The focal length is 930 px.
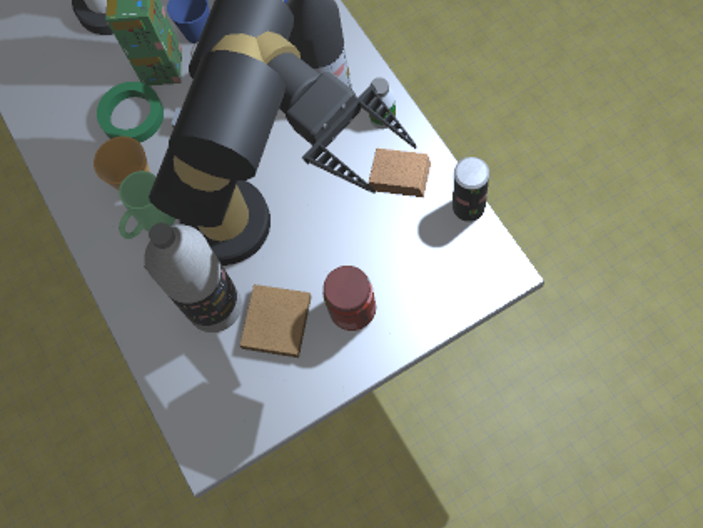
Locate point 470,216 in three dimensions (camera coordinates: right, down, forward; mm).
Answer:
(187, -75, 1463)

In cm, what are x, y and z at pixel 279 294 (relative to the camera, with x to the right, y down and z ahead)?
(-11.2, 4.8, 145.0)

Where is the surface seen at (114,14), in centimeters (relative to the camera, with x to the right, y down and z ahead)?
(-36.9, -38.8, 143.7)

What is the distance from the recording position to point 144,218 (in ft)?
4.818

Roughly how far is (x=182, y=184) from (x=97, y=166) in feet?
0.953

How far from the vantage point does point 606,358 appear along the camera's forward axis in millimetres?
2173

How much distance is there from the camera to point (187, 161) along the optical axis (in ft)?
3.735

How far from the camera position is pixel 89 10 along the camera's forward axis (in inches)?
64.87

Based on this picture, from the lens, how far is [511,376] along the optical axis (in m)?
2.177

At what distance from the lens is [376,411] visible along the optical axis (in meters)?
2.177

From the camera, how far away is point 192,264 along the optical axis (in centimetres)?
123.3

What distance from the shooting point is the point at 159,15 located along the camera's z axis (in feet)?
4.928

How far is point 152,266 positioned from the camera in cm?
123.5
